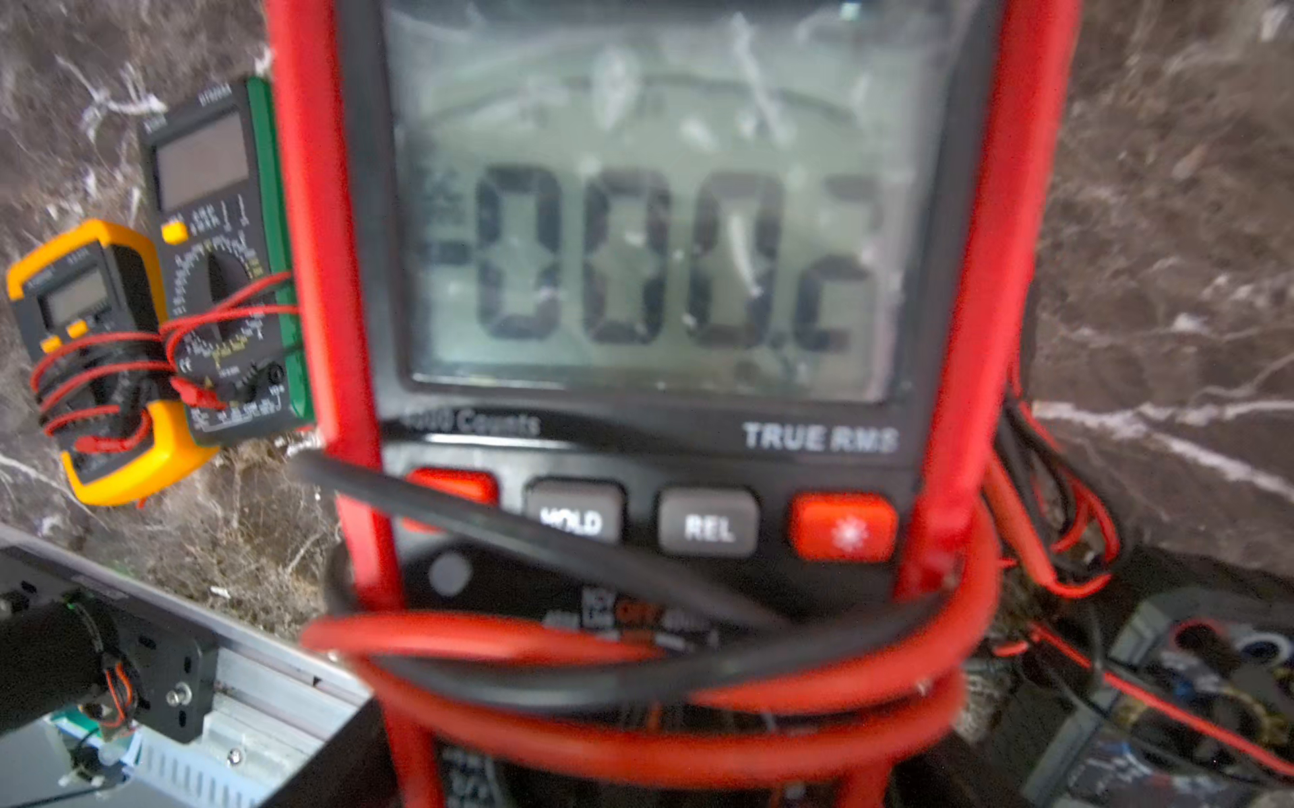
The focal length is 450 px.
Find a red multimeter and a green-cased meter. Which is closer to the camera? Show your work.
Red multimeter: pixel (721, 166), depth ≈ 4.9 cm
Green-cased meter: pixel (209, 147), depth ≈ 23.5 cm
Depths: 4.9 < 23.5
Answer: red multimeter
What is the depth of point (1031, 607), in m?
0.188
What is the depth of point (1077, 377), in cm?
18.2
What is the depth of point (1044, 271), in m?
0.182
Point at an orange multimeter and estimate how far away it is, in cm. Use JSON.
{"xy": [137, 442], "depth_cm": 23.0}
